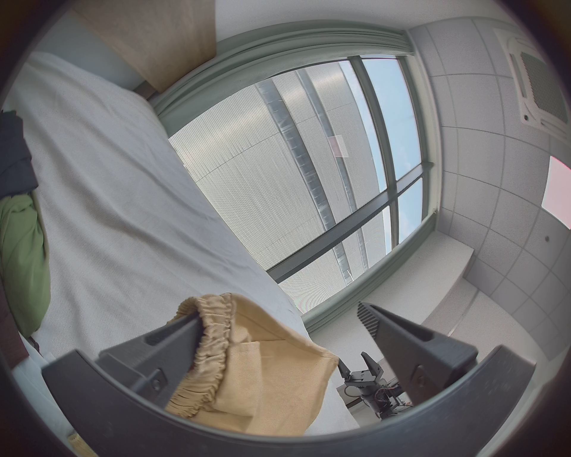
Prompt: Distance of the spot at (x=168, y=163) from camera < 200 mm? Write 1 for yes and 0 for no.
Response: 0

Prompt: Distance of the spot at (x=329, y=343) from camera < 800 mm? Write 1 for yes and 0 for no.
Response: 0

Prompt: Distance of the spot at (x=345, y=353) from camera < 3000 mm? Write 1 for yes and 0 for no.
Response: 1

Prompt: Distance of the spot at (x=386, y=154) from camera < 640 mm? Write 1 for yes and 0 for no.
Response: 0

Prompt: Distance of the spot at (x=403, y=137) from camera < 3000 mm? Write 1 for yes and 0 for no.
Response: 1

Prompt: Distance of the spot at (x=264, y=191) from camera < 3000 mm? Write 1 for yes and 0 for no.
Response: 1

